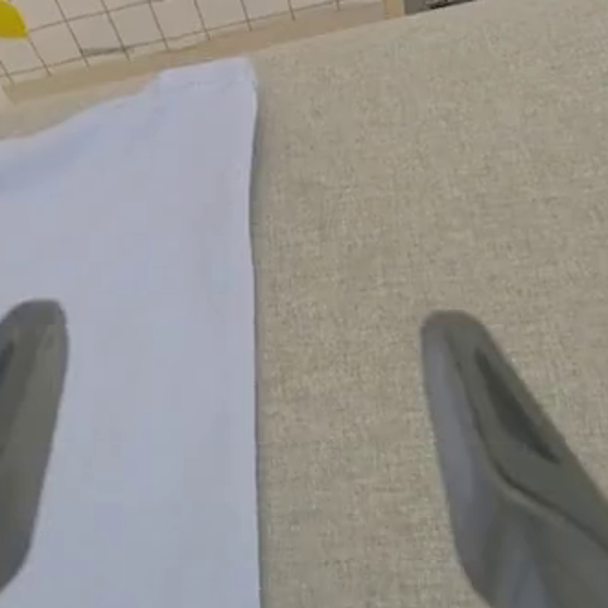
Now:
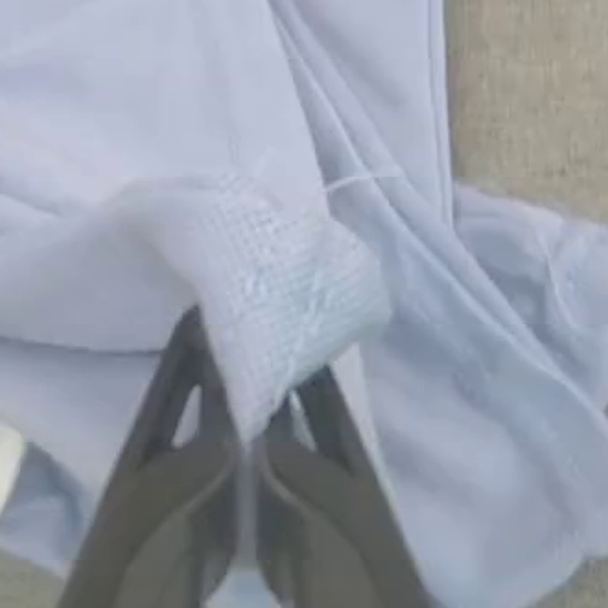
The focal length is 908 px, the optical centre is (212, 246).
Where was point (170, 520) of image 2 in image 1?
on the gripper
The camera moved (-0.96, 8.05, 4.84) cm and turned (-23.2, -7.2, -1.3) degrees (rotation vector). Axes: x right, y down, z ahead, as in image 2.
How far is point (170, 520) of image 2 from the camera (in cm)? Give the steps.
In image 1: it moves with the camera, so can't triangulate
Depth ≈ 7.5 cm
